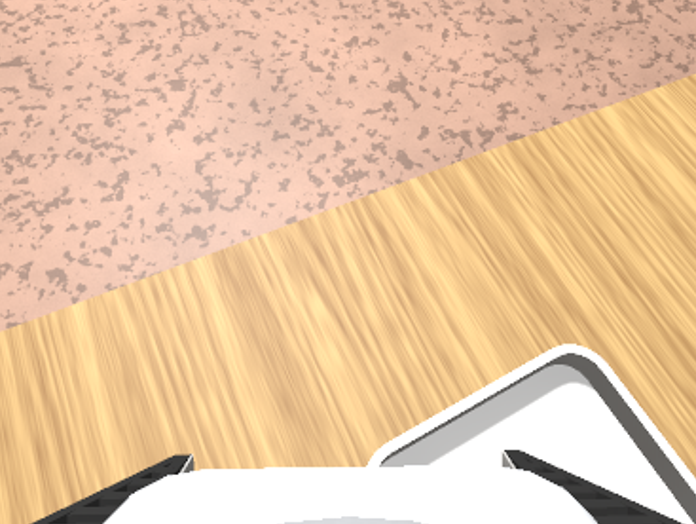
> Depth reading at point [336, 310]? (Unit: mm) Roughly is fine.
About 206 millimetres
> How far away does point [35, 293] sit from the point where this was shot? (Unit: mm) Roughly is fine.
About 206 millimetres
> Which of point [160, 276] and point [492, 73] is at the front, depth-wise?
Point [160, 276]
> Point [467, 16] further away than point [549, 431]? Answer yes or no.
Yes
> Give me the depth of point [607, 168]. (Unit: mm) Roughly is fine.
About 239 millimetres
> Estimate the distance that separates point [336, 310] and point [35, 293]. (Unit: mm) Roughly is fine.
About 104 millimetres
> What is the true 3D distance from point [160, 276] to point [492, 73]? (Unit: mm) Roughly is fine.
About 166 millimetres
